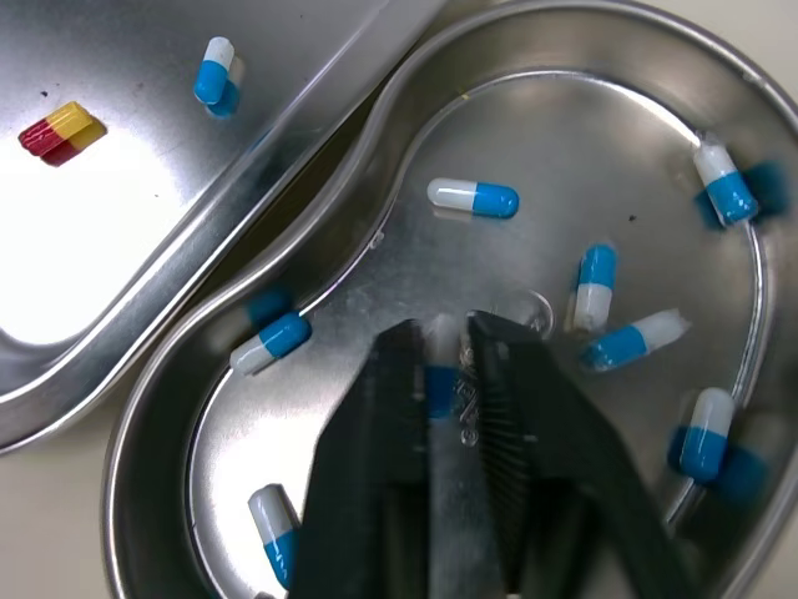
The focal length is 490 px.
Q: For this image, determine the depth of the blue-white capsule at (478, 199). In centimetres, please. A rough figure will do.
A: The blue-white capsule at (478, 199) sits about 12 centimetres away.
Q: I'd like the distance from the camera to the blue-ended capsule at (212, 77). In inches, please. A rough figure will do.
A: It's about 5 inches away.
